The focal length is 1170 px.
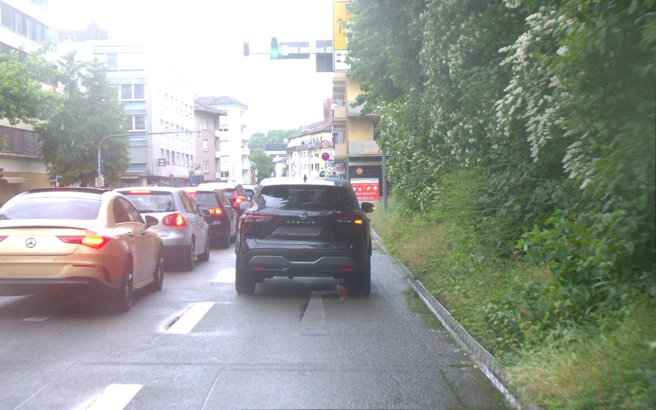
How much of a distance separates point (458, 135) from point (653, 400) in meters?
7.75

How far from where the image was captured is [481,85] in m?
12.0

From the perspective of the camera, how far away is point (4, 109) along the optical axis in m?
46.3

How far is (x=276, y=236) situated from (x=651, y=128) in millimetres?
8829

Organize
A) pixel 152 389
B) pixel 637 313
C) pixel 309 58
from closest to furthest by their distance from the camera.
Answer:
pixel 637 313
pixel 152 389
pixel 309 58

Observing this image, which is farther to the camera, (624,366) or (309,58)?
(309,58)

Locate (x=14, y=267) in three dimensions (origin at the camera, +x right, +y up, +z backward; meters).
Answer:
(-3.36, -0.72, -12.66)

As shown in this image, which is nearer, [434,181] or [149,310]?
[149,310]

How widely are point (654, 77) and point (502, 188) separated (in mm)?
7751

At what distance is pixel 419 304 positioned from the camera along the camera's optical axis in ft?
49.5

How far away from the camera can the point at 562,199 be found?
40.0ft

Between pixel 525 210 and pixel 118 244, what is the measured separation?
459cm

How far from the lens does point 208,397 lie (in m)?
8.31

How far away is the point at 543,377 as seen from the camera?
7.11 meters

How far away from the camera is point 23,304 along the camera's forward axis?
501 inches

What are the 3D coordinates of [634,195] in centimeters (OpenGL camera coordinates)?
(155, 3, -587)

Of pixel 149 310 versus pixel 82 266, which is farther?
pixel 149 310

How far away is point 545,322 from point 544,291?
40cm

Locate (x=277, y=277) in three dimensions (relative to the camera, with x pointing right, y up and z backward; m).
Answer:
(-0.62, -0.97, -14.97)

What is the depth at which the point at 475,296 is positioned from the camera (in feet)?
38.3

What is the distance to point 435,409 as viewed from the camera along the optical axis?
811 cm

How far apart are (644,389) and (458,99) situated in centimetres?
772

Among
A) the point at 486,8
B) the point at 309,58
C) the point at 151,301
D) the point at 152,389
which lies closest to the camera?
the point at 152,389
